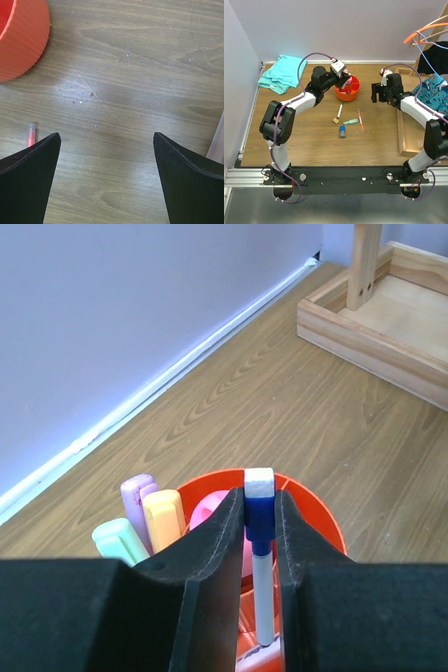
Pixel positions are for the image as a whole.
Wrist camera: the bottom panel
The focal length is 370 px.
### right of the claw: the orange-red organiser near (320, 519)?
Yes.

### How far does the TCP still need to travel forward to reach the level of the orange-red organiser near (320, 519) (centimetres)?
5.4

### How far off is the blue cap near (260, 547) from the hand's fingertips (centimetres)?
2.1

